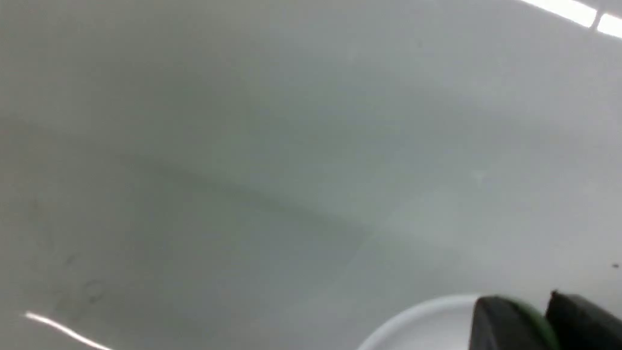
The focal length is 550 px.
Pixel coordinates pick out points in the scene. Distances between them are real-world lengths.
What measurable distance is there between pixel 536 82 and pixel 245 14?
8.2cm

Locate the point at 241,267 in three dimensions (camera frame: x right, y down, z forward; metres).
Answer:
(-0.022, 0.030, 0.177)

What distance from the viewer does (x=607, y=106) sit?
0.485ft

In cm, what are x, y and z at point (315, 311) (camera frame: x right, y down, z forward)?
(0.2, 4.4, 17.7)

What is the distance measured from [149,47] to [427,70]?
8.0cm

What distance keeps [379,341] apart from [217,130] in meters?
0.085

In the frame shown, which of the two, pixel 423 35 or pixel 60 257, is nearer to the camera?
pixel 423 35

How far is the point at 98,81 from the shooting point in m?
0.167

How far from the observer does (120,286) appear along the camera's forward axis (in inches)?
7.23

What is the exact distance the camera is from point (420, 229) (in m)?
0.164

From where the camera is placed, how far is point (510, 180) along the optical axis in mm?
157

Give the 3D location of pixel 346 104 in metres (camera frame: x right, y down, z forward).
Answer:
(0.010, -0.020, 0.158)

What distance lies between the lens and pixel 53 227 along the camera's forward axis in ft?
0.594

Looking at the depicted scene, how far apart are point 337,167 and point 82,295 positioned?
0.321 feet

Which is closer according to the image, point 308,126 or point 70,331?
point 308,126

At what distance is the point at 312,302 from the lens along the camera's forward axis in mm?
176

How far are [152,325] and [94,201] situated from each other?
0.046 meters

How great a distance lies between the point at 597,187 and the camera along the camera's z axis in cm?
15.4

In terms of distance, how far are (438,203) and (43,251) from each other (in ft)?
0.424

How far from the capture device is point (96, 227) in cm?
17.9

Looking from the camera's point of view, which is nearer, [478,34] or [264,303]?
[478,34]
